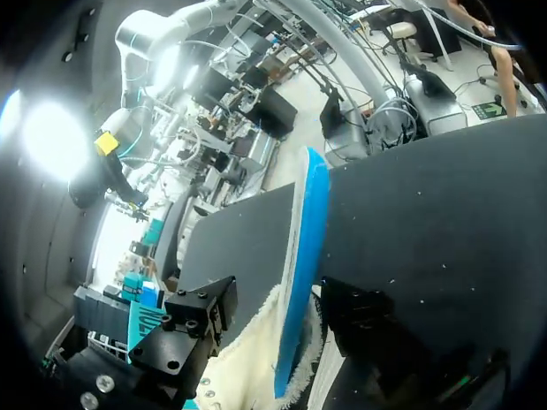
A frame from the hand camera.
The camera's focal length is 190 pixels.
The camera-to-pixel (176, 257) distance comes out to 105.3 centimetres.
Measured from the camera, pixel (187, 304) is 7.0 centimetres away.
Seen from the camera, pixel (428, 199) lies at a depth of 11.9 centimetres.
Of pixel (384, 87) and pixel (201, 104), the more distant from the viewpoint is pixel (201, 104).
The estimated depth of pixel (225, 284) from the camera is 9.9 centimetres.
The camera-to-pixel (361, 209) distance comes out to 17.1 centimetres.
